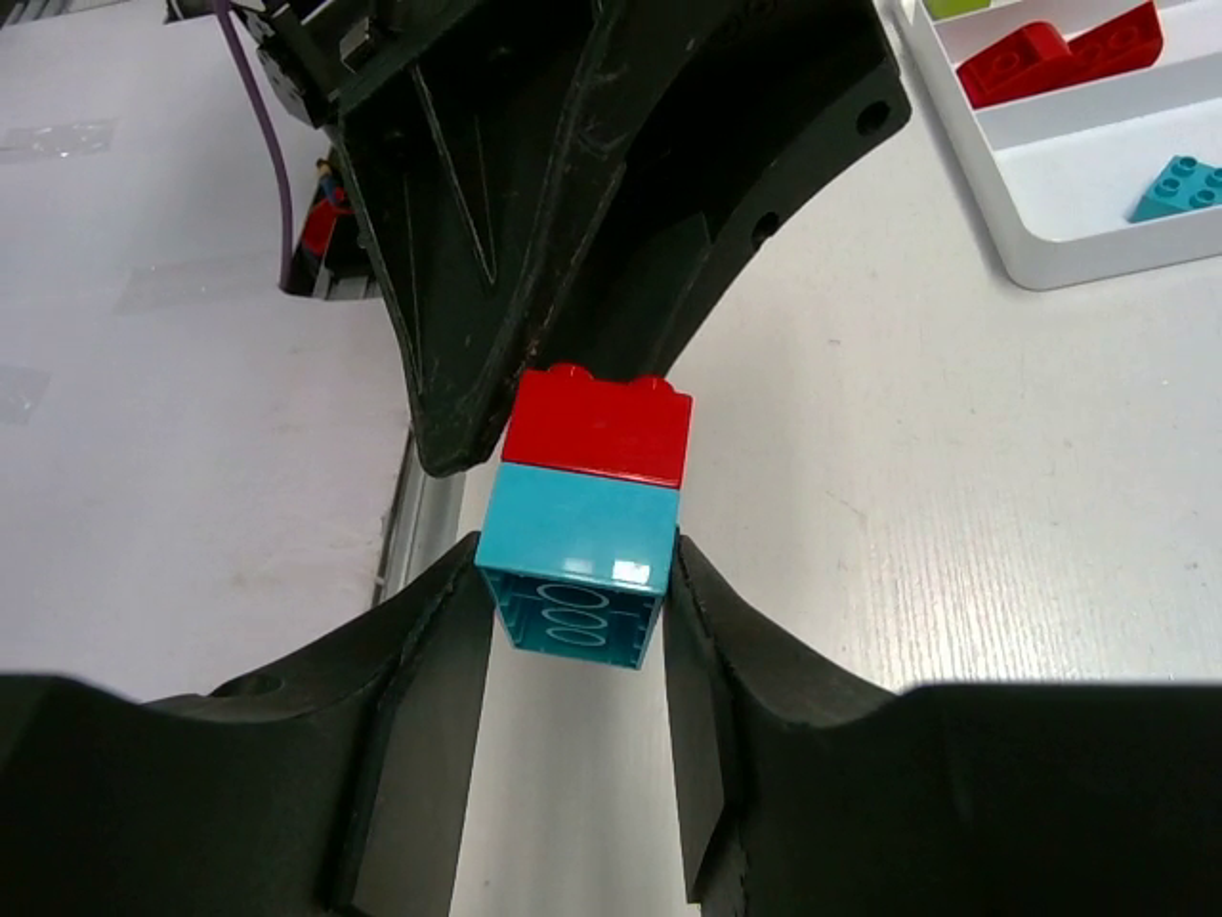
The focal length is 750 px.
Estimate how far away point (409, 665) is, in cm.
8.6
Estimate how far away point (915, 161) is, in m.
0.441
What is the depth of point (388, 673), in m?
0.082
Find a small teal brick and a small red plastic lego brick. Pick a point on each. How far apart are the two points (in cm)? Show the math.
Small teal brick: pixel (1190, 186), depth ≈ 36.5 cm
Small red plastic lego brick: pixel (583, 425), depth ≈ 13.2 cm
Gap in the image plane ≈ 32.0 cm
Depth gap = 36.5 - 13.2 = 23.3 cm
Distance = √(gap in the image plane² + depth gap²) = √(32.0² + 23.3²) = 39.6 cm
